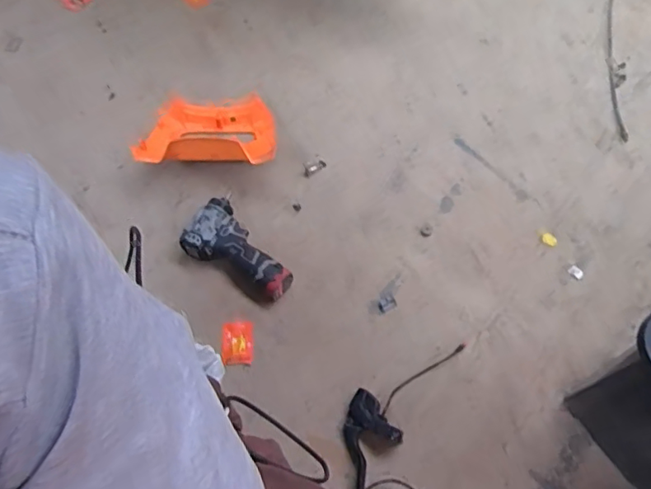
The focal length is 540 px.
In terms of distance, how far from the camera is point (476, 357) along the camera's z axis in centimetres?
82.3

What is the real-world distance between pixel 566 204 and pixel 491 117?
223 millimetres

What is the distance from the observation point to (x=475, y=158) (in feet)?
3.288

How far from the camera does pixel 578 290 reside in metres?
0.879

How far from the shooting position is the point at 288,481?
0.415 metres

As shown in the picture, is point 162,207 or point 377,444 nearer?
point 377,444

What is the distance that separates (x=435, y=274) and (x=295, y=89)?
1.548 feet

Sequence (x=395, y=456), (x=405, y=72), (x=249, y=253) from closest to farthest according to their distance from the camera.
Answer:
1. (x=395, y=456)
2. (x=249, y=253)
3. (x=405, y=72)

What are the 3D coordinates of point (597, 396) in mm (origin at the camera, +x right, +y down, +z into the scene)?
(339, 189, 667)

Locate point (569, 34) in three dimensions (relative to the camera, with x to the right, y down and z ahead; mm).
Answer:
(513, -443, 1126)

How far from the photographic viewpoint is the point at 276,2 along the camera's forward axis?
1.175m

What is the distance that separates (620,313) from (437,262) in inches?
11.89

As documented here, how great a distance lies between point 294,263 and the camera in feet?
2.989

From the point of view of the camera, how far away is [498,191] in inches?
38.14

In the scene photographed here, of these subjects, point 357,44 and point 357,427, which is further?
point 357,44

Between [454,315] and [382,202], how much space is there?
0.795 feet

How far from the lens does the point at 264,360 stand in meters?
0.836

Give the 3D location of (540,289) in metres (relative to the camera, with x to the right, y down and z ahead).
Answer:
(0.352, 0.073, 0.877)

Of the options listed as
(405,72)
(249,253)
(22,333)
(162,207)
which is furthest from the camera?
(405,72)

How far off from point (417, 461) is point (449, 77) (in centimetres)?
72.4

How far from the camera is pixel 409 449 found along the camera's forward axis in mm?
763

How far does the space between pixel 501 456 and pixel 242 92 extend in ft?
2.596

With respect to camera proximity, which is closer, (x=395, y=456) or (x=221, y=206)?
(x=395, y=456)
